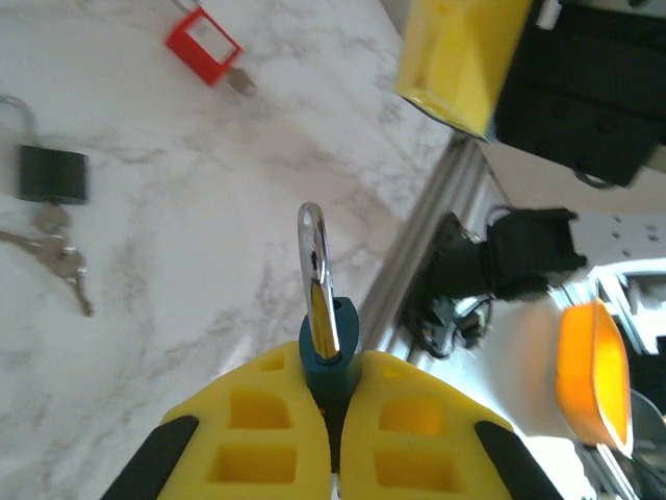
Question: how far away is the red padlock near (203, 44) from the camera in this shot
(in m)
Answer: 0.300 metres

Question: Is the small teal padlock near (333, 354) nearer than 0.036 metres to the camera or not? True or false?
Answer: false

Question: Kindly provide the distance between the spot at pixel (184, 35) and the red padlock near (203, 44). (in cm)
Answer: 1.4 centimetres

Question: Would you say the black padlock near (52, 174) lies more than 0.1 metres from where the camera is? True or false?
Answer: true

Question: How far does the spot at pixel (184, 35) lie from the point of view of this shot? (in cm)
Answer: 29.4 centimetres

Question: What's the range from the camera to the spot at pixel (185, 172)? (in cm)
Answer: 28.8 centimetres

